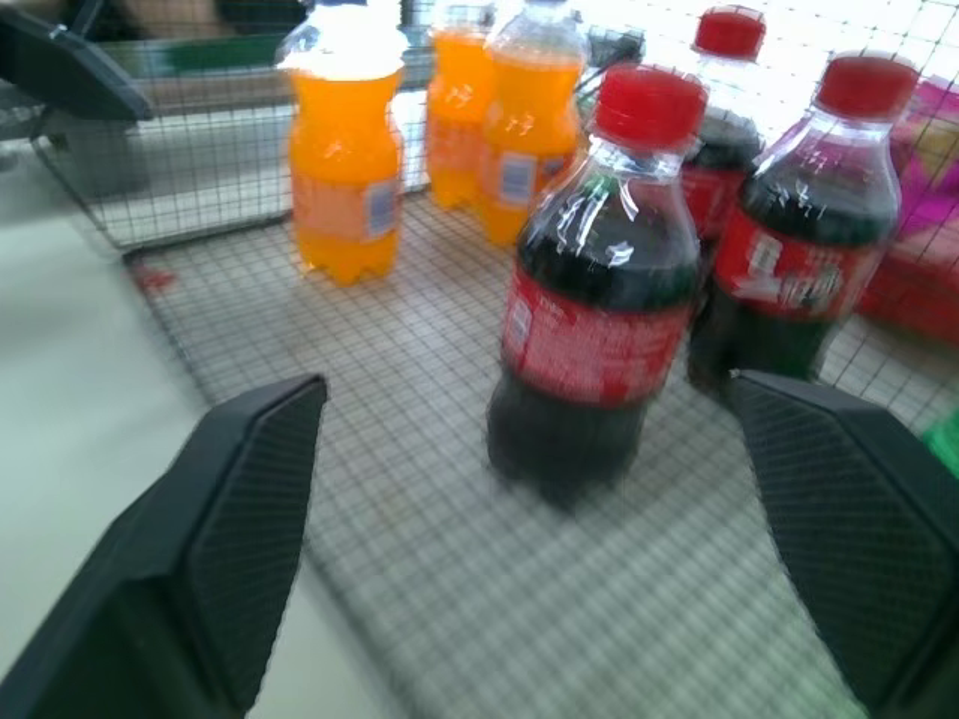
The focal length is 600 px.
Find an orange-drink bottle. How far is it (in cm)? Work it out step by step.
Position in the image: (345, 138)
Edges: (290, 140), (401, 144)
Span in the image = sqrt((401 - 290)^2 + (144 - 140)^2) = 111 px
True span: about 5.9 cm
Depth = focal length * true span / span in the image = 600 * 5.9 / 111 = 31.9 cm
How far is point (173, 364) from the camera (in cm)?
28.1
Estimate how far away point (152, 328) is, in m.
0.301
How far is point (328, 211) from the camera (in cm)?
31.0
